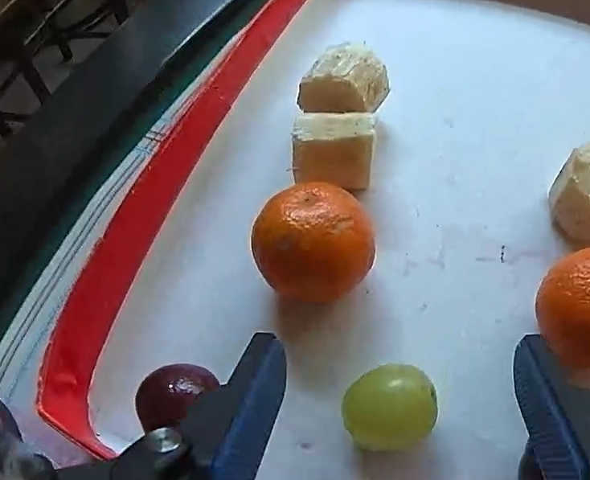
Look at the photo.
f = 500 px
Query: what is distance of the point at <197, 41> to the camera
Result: 24.5 cm
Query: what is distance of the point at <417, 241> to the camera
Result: 16.6 cm
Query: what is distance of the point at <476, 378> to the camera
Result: 13.9 cm
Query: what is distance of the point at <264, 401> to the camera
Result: 10.1 cm
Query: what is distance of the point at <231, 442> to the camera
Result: 8.1 cm
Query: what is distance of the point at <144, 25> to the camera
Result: 25.9 cm
